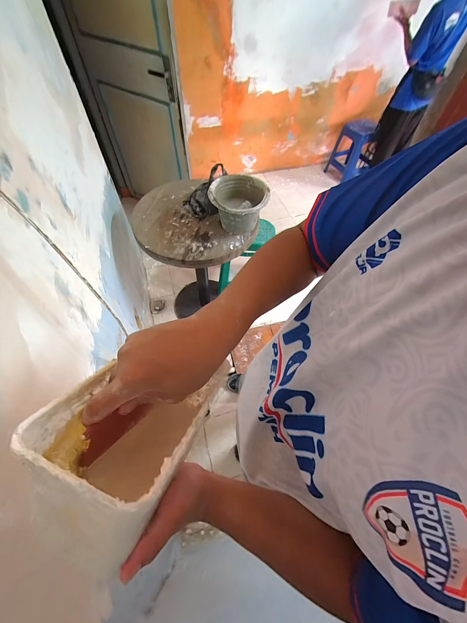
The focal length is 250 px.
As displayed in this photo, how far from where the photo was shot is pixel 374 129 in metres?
2.163

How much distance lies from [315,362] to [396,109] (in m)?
2.554

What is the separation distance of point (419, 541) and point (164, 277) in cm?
197.8

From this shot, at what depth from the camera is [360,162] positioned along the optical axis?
92.99 inches

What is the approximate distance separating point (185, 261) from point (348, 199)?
839 millimetres

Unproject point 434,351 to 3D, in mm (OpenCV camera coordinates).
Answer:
(138, 27, 172)

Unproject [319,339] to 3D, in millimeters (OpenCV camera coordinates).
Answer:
(97, 32, 284)

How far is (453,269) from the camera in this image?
17.1cm

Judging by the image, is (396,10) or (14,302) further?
(396,10)

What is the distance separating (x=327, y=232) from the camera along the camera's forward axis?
0.308 m

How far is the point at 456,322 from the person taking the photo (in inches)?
6.43

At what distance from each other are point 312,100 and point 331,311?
2.677 meters

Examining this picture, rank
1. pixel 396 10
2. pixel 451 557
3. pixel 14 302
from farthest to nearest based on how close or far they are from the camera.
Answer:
pixel 396 10
pixel 14 302
pixel 451 557

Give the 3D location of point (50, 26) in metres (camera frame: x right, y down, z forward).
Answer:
(-0.697, -1.082, 0.953)

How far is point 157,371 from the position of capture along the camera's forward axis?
8.38 inches

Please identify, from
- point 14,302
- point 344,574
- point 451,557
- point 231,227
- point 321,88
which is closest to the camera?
point 451,557

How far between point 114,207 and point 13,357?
130.3 cm

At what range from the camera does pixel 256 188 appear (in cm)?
112.1

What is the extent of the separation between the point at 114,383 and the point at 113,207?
4.875 feet

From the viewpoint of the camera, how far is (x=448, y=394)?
156 mm

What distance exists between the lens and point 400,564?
169 mm

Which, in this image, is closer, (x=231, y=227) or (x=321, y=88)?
(x=231, y=227)

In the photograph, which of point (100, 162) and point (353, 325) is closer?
point (353, 325)
